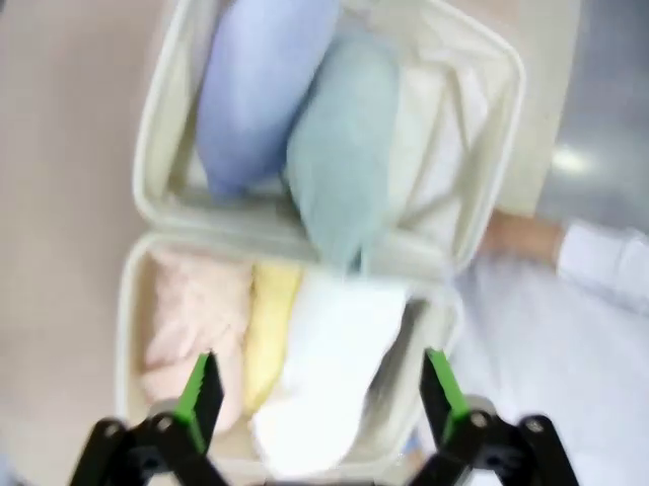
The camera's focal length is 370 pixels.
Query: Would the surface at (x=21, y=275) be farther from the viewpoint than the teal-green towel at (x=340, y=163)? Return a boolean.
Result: True
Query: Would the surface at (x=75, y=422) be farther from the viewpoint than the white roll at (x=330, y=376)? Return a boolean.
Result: True
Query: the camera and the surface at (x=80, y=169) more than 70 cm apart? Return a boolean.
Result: False
